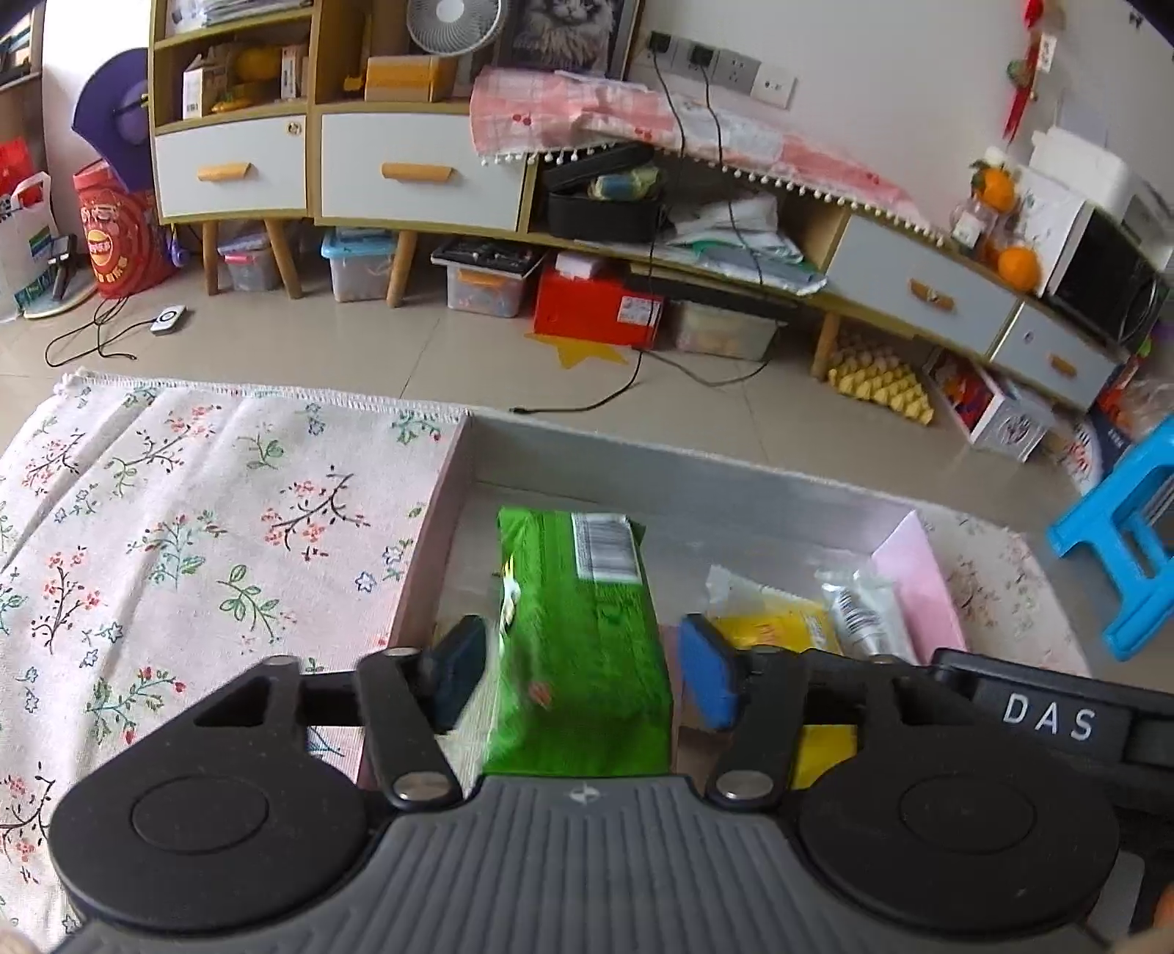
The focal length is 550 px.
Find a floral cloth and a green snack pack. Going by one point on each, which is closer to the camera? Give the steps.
Floral cloth: at (519, 111), depth ~ 69.5 cm
Green snack pack: at (585, 697), depth ~ 14.2 cm
Comparison: 14.2 < 69.5
Answer: green snack pack
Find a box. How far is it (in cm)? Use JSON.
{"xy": [1000, 415], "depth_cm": 101.4}
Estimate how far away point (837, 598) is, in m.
0.253
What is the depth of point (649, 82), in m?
0.834
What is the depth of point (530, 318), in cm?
102.1
